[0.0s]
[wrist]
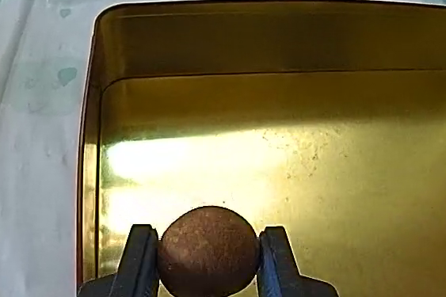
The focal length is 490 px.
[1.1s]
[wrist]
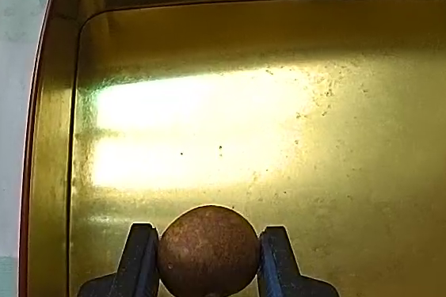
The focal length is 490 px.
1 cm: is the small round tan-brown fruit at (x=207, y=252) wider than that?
yes
